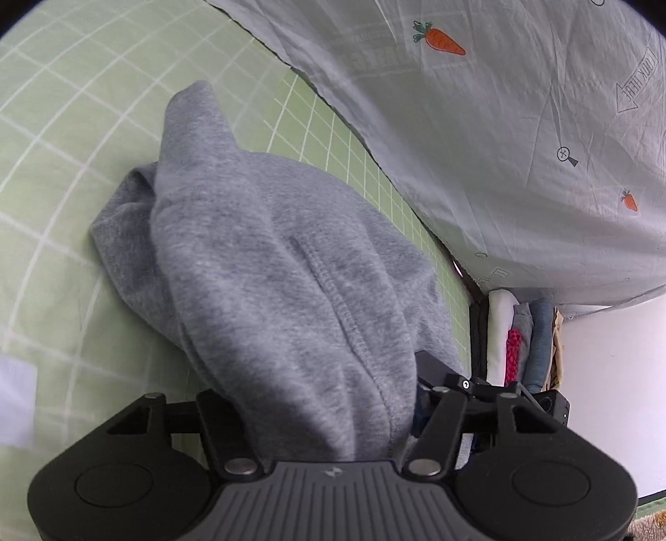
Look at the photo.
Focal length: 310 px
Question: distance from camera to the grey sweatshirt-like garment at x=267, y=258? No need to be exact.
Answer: 95 mm.

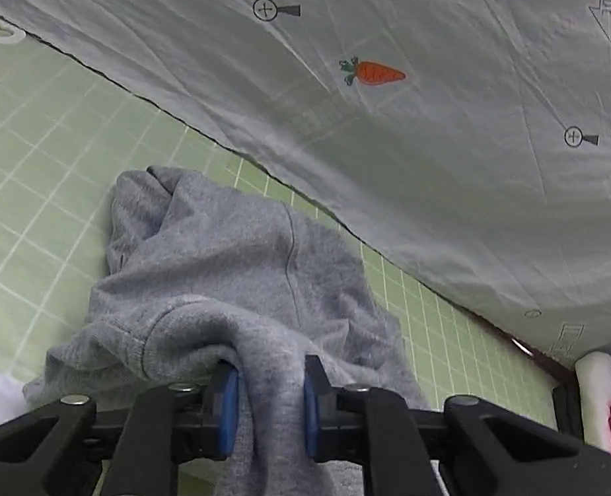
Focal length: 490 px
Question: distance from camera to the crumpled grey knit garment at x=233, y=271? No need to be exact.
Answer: 367 mm.

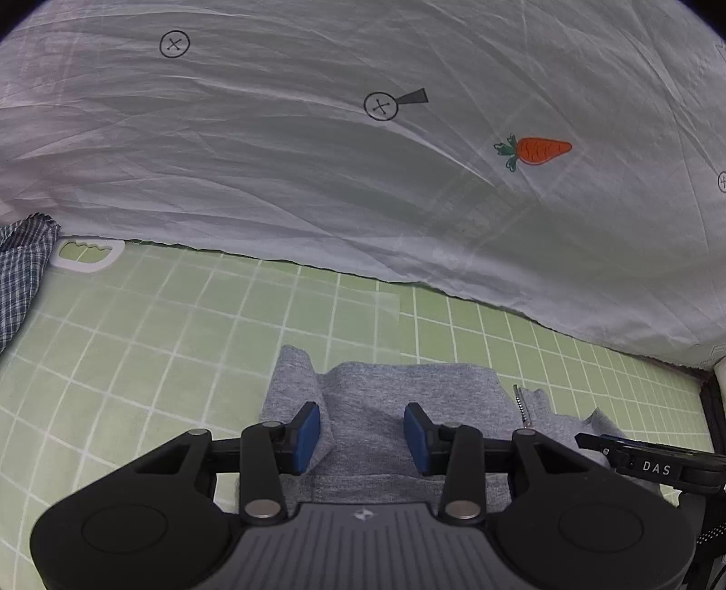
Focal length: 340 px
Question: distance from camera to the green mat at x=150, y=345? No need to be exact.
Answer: 220 mm.

